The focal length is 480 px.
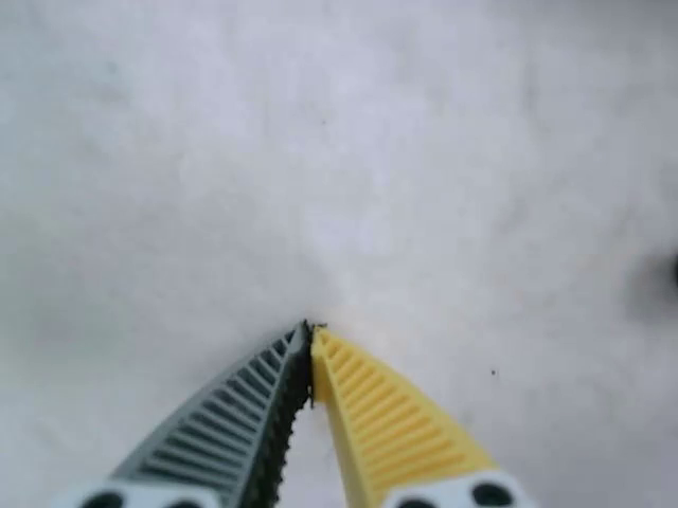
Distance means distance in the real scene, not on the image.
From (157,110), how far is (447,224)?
7.1 cm

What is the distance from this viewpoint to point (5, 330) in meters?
0.12

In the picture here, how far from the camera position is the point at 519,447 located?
0.429 feet

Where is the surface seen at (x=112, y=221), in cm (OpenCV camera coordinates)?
(-5.4, -0.8, 11.3)

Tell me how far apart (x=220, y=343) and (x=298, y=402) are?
0.03 metres

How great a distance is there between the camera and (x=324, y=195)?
111 mm

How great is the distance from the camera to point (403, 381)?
4.00 inches

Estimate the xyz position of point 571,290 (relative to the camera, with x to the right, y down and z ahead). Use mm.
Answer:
(57, 8, 118)

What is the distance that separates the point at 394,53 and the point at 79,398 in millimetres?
116

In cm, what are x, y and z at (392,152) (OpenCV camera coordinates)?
(1.2, -2.4, 10.9)

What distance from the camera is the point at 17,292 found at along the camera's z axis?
118mm

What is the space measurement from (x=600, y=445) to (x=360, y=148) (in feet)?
0.34

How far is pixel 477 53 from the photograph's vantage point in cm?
10.3

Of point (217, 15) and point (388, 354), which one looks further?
point (388, 354)

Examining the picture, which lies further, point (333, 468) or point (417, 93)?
point (333, 468)

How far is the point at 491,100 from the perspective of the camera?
0.11 meters

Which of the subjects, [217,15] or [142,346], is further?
[142,346]

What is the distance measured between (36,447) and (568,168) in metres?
0.15

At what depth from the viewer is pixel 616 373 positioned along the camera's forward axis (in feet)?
0.41

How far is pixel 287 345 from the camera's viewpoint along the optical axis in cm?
11.4

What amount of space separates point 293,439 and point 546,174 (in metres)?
0.09
